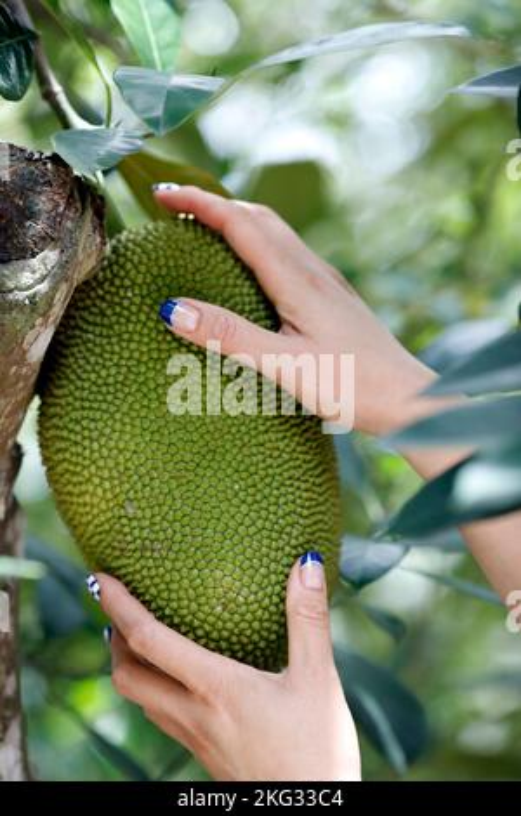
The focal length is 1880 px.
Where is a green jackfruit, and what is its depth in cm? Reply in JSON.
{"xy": [186, 466], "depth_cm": 93.9}
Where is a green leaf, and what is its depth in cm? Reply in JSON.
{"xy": [362, 40], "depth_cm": 92.2}
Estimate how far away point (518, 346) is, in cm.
70.3
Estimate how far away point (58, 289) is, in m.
0.886
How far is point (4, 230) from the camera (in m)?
0.867
